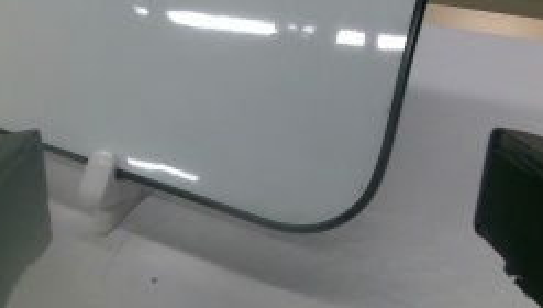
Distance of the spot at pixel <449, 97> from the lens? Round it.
about 0.29 metres
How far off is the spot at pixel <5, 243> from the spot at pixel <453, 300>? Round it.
about 0.16 metres
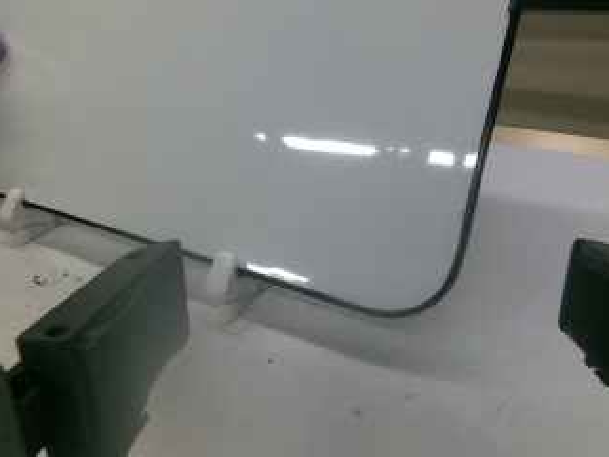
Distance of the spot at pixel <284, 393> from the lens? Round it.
about 0.18 metres
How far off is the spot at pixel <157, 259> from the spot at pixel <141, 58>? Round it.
about 0.21 metres
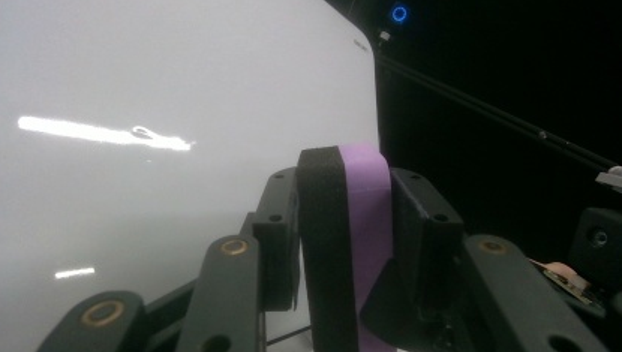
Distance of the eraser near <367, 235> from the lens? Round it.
about 0.09 metres
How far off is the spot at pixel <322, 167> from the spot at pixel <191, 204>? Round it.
about 0.12 metres
